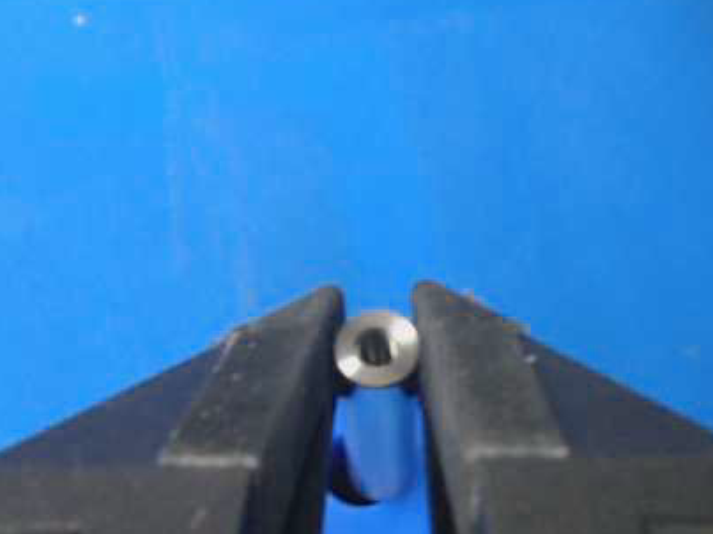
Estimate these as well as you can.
Check which of point (515, 533) and point (259, 23) is farther from the camera.
Answer:
point (259, 23)
Check whether the distance from the camera to point (639, 488) is below 200 mm. True or false?
Answer:
true
How much distance separates the camera from point (85, 368) (mm)? Roughly is fine. Digits only.
Answer:
243
What's the camera depth reading for point (163, 151) (mm)? Roughly is fine. Digits only.
Answer:
270
Distance of point (590, 280) from the lens (mm)? Roughly is fine. Digits only.
Answer:
260
